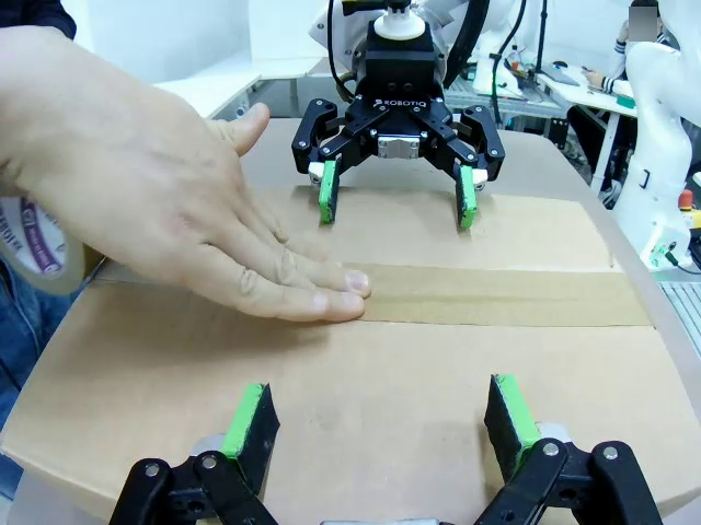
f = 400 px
Question: What's the z-distance of the spot at pixel (337, 298) from the camera in centimetres?
Answer: 18.8 centimeters.

Question: Guess how far the spot at pixel (562, 164) is from the lens. [centimetres]
Answer: 59.5 centimeters.

Question: distance from camera to the spot at pixel (402, 67) in centimetres?
Answer: 26.9 centimeters.

Question: Is the distance from the camera to the spot at pixel (126, 354) greater than the distance to the spot at pixel (490, 199)? True or false?
Answer: False.

Question: What depth does the camera see the spot at pixel (158, 182) at in centimetres?
Answer: 13.8 centimeters.

Question: Could you tell me how far apart the spot at pixel (490, 199) and the spot at pixel (337, 298) really are in centimetres?
Answer: 16.6 centimeters.

Question: Can you measure the spot at pixel (126, 354) to the spot at pixel (562, 164) in centimetres?
Answer: 66.9 centimeters.

Question: Along the viewing direction, how far away is the spot at pixel (351, 392) in centimetres?
Answer: 15.2 centimeters.

